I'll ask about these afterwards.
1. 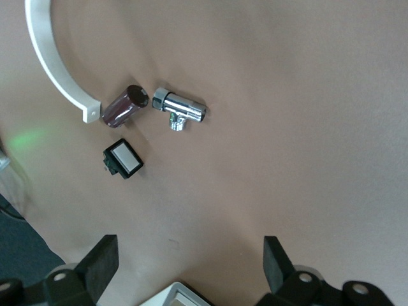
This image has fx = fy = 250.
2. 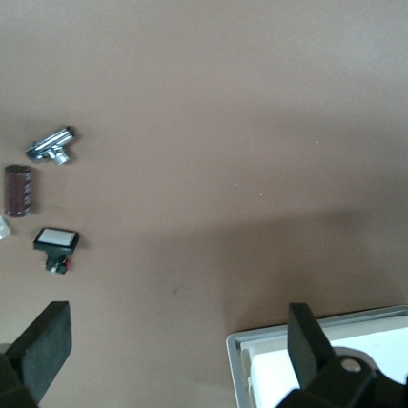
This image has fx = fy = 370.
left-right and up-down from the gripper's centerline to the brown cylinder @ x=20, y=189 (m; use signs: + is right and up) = (-0.211, 0.030)
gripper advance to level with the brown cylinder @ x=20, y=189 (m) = 0.286
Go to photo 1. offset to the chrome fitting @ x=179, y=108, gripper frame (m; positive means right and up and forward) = (-0.018, 0.103, 0.110)
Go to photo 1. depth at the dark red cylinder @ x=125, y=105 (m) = 0.282
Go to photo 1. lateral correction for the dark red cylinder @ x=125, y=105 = left
